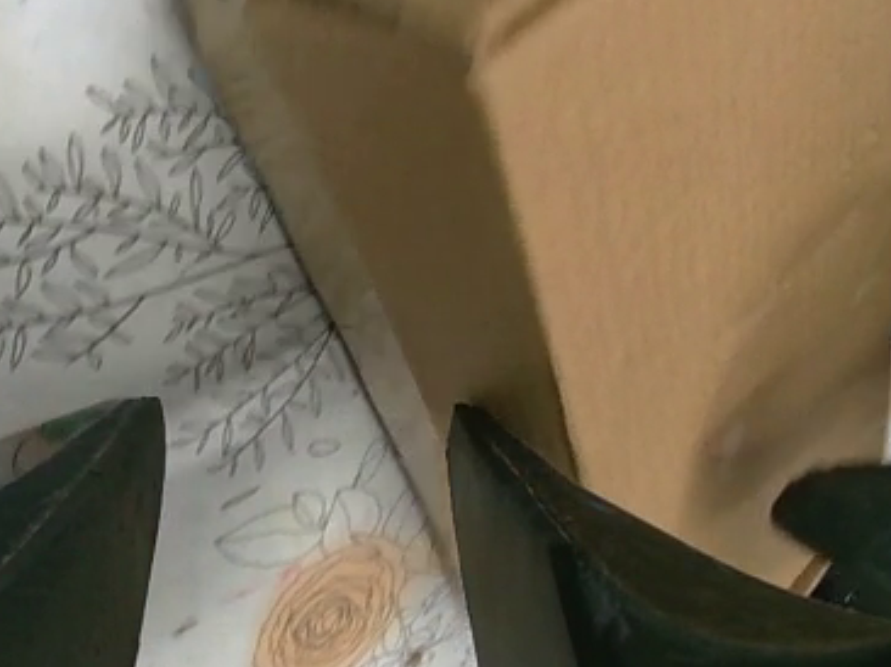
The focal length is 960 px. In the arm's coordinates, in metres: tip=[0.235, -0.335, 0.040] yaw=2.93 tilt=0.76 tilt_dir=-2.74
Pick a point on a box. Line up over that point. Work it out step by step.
Box: at (558, 52)
Where the gripper would land: (239, 378)
Error right in the picture ~ 0.004 m
Error up in the picture ~ 0.063 m
Picture right, in the arm's axes = (cos(yaw), sin(yaw)) = (cos(2.93), sin(2.93)) = (-0.978, 0.210)
Picture up, in the arm's axes = (-sin(yaw), cos(yaw)) = (-0.210, -0.978)
Move = error right * picture right + error up * picture up = 0.004 * (-0.978, 0.210) + 0.063 * (-0.210, -0.978) = (-0.017, -0.061) m
Target = tip + move = (0.235, -0.335) + (-0.017, -0.061) = (0.218, -0.396) m
Length of the move = sqrt((-0.017)**2 + (-0.061)**2) = 0.063 m
Already lined up (within 0.02 m)? 0.063 >= 0.02, so no
